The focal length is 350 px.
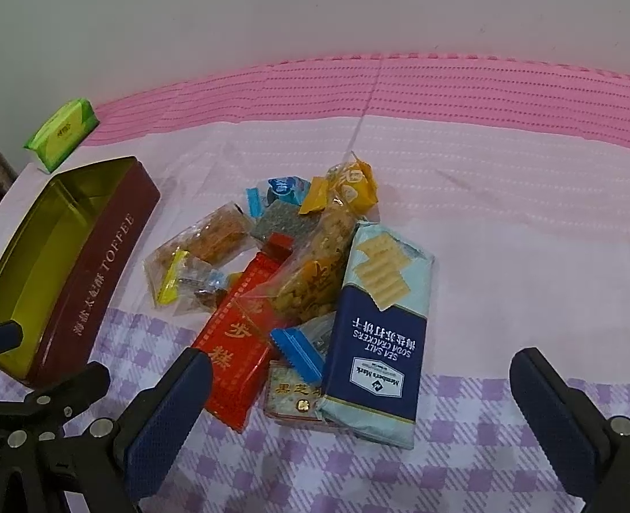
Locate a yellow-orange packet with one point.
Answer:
(347, 186)

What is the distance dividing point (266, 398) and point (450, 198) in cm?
18.9

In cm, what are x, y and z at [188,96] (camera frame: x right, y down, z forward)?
(-18.9, -22.5, 45.1)

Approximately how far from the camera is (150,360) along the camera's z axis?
8.68 inches

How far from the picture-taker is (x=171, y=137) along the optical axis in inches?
15.39

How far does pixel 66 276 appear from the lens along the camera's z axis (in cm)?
20.6

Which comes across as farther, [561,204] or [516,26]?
[516,26]

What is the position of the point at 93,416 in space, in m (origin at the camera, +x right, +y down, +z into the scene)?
(-0.165, 0.114, 0.201)

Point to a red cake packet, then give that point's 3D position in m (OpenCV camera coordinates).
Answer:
[238,347], at (-0.042, 0.048, 0.181)

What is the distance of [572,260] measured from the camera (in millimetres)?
195

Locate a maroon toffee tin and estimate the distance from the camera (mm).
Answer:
(94,283), 230 mm

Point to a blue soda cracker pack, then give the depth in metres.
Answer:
(381,335), 0.173 metres

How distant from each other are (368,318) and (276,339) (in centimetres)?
4.7

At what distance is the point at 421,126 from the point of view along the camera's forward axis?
0.31 metres

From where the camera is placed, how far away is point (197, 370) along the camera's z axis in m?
0.10

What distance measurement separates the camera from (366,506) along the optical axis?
0.477 feet

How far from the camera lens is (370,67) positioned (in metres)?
0.39

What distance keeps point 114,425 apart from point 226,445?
0.422 feet

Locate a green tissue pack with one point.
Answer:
[62, 131]

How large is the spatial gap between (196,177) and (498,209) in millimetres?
272

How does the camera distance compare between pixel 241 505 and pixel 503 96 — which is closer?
pixel 241 505

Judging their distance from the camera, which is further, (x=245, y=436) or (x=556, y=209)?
(x=556, y=209)
